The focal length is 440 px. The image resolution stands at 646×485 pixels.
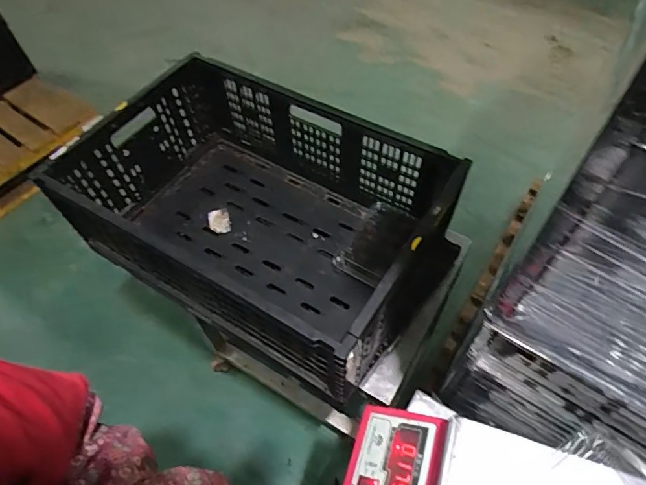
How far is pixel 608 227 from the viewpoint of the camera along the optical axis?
266 mm

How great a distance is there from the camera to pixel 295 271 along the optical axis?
0.848 m

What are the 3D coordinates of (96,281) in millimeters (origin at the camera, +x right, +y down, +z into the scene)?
(-794, 138, 1548)

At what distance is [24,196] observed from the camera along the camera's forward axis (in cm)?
191.7

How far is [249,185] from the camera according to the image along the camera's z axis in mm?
1000

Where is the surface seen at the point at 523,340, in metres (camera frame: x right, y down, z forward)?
(0.186, 0.091, 0.401)

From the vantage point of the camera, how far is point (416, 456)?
17.46 inches

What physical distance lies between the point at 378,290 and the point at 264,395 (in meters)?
0.831

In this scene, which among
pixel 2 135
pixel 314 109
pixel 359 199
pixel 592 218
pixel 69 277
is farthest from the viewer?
pixel 2 135

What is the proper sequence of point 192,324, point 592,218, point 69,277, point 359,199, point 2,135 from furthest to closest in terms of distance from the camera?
point 2,135, point 69,277, point 192,324, point 359,199, point 592,218

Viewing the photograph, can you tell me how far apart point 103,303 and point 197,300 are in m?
0.941

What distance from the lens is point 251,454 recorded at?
4.110 feet

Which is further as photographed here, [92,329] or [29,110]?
[29,110]

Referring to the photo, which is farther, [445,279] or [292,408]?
[292,408]

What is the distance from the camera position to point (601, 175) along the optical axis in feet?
0.804

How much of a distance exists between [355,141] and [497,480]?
22.59 inches

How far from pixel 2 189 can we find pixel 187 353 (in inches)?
44.09

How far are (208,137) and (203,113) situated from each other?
62 mm

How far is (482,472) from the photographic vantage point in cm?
40.5

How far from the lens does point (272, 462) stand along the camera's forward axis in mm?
1233

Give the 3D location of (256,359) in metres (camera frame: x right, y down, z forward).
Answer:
(-0.188, 0.330, 1.235)

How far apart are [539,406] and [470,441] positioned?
0.361 feet

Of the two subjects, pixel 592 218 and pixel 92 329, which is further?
pixel 92 329
